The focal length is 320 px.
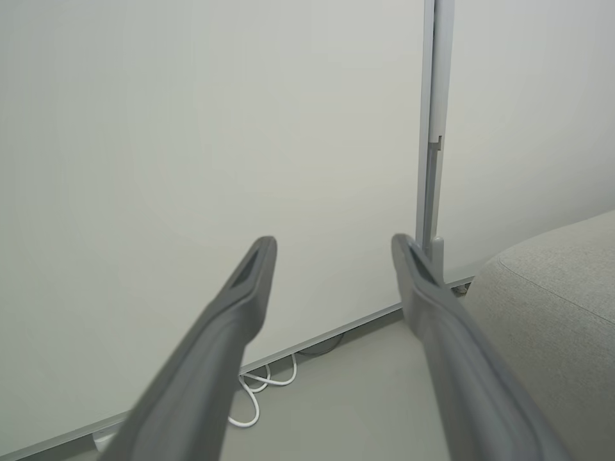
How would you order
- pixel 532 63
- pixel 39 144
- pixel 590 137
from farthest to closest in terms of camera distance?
pixel 590 137
pixel 532 63
pixel 39 144

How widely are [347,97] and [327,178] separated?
159 mm

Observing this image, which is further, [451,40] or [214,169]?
[451,40]

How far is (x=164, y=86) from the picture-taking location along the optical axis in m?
0.477

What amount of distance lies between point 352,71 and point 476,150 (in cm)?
39.5

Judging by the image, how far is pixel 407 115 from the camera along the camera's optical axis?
2.105ft

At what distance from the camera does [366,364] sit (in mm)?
756

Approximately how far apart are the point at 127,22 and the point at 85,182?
0.770 feet

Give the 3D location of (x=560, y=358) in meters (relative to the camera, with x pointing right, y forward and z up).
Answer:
(0.331, 0.372, -0.169)

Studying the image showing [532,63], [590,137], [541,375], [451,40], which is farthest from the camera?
[590,137]

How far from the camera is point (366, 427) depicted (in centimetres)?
61.3

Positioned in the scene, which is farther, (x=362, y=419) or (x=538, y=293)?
(x=362, y=419)

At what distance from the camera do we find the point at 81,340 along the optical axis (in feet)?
1.833

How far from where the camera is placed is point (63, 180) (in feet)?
1.555

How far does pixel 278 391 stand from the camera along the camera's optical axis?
2.365 ft

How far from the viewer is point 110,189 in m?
0.499

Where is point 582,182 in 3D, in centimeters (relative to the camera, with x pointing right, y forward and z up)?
(91.4, 92.4, 15.8)

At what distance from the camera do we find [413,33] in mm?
583

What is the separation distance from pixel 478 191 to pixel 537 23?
16.61 inches

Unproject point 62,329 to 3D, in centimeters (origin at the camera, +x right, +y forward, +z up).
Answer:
(-39.8, 54.2, -16.1)

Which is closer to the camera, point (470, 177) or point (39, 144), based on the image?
point (39, 144)

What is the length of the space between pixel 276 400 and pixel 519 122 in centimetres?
90.9

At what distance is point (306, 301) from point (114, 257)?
0.374 metres
